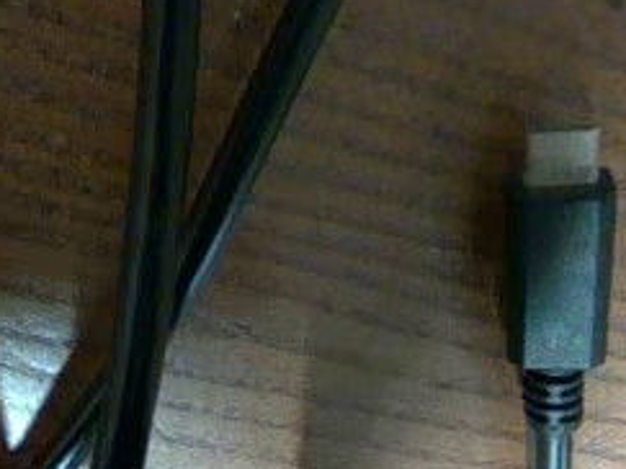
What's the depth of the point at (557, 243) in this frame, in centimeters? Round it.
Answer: 9 centimeters
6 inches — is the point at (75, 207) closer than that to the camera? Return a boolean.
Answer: true
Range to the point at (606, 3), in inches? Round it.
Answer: 4 inches
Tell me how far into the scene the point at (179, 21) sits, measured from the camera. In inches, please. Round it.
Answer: 3 inches
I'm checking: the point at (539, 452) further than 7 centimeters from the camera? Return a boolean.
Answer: true
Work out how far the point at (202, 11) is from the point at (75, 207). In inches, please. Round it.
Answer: 1 inch
